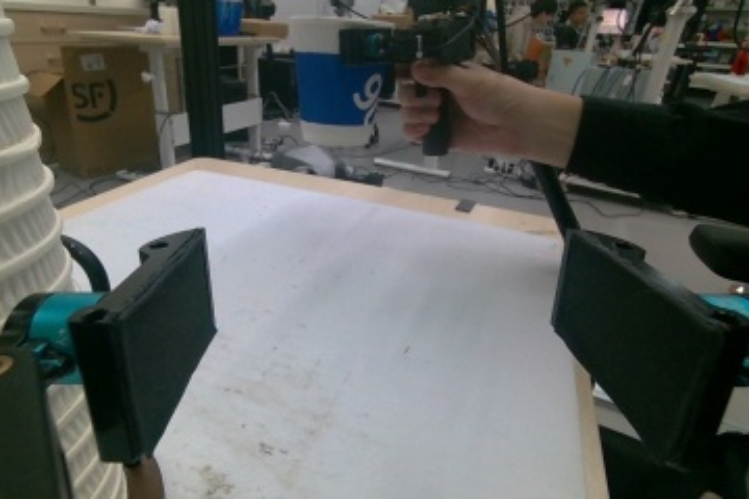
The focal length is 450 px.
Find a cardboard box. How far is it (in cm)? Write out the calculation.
Location: (94, 100)
Edge pixels: (83, 49), (100, 175)
Apparent span = sqrt((100 - 83)**2 + (175 - 49)**2) = 127 px
Actual span ~ 65.1 cm
Depth = focal length * actual span / apparent span = 450 * 65.1 / 127 = 230.7 cm
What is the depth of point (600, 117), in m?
0.366
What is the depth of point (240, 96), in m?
3.002
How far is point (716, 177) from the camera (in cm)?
35.3
